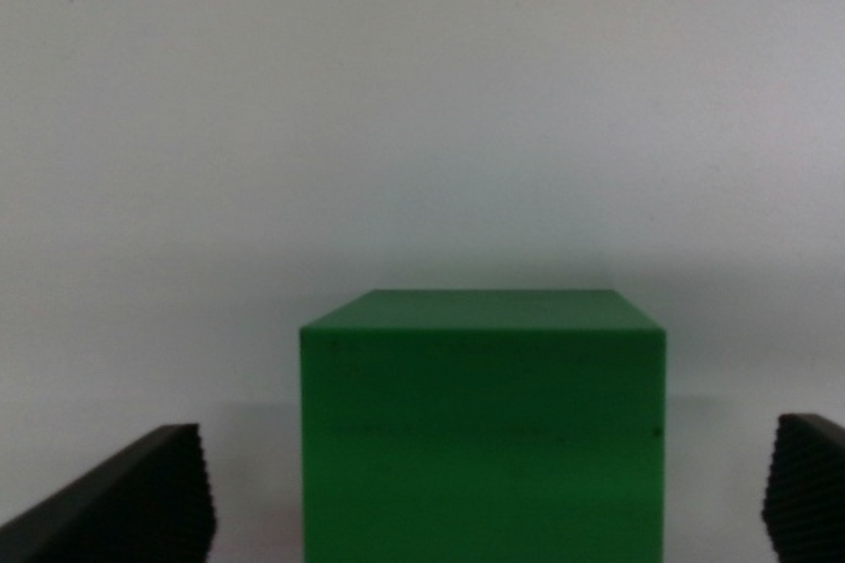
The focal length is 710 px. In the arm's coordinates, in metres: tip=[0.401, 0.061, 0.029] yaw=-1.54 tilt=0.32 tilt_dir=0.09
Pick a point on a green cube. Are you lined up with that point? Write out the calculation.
Green cube: pixel (482, 423)
Spot straight below the gripper: (500, 476)
Error right in the picture: about -0.003 m
Error up in the picture: about 0.013 m
Picture right, in the arm's axes = (cos(yaw), sin(yaw)) = (cos(-1.54), sin(-1.54)) = (0.031, -1.000)
Picture up, in the arm's axes = (-sin(yaw), cos(yaw)) = (1.000, 0.031)
Move = error right * picture right + error up * picture up = -0.003 * (0.031, -1.000) + 0.013 * (1.000, 0.031) = (0.013, 0.003) m
New position = tip + move = (0.401, 0.061) + (0.013, 0.003) = (0.414, 0.064) m
Length of the move = sqrt(0.013^2 + 0.003^2) = 0.013 m
Lined up (within 0.02 m)? 0.013 < 0.02, so yes
